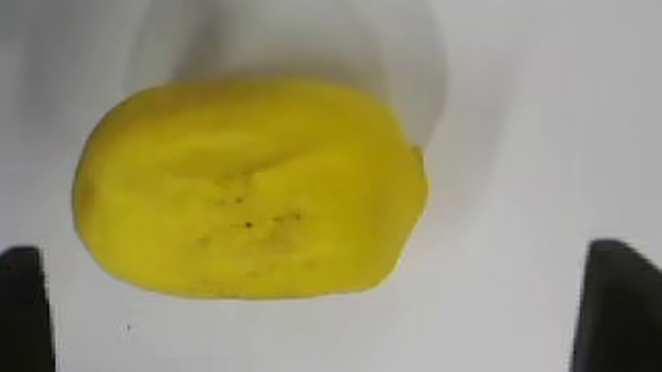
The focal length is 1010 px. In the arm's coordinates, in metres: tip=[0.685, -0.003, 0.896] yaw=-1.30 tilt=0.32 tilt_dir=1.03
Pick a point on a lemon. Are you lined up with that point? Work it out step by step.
Lemon: pixel (251, 186)
Spot straight below the gripper: (384, 166)
Gap right in the picture ≈ -0.022 m
Gap up in the picture ≈ -0.002 m
Picture right, in the arm's axes = (cos(yaw), sin(yaw)) = (cos(-1.30), sin(-1.30)) = (0.267, -0.964)
Picture up, in the arm's axes = (-sin(yaw), cos(yaw)) = (0.964, 0.267)
Move = gap right * picture right + gap up * picture up = -0.022 * (0.267, -0.964) + (-0.002) * (0.964, 0.267) = (-0.008, 0.021) m
New position = tip + move = (0.685, -0.003) + (-0.008, 0.021) = (0.677, 0.018) m
Distance to move = sqrt((-0.008)^2 + 0.021^2) = 0.022 m
Lined up (within 0.02 m)? 0.022 >= 0.02, so no
